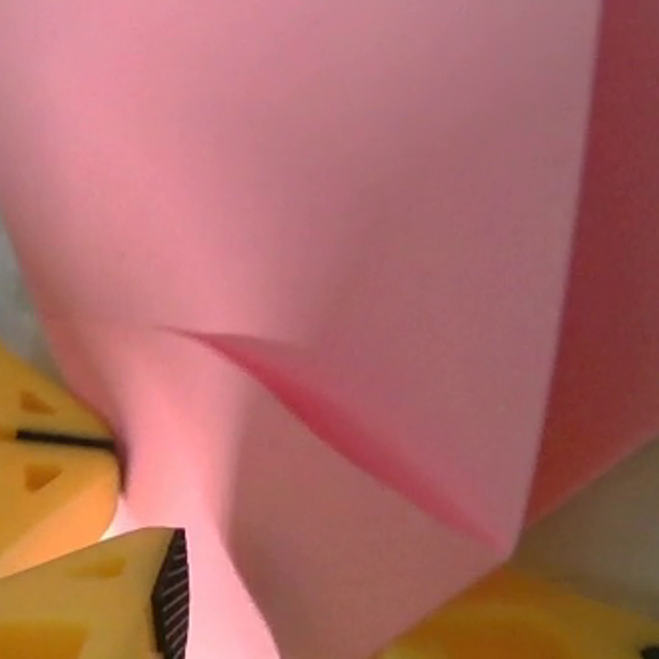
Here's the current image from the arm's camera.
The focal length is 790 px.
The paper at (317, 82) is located 56mm from the end effector's fingertips.
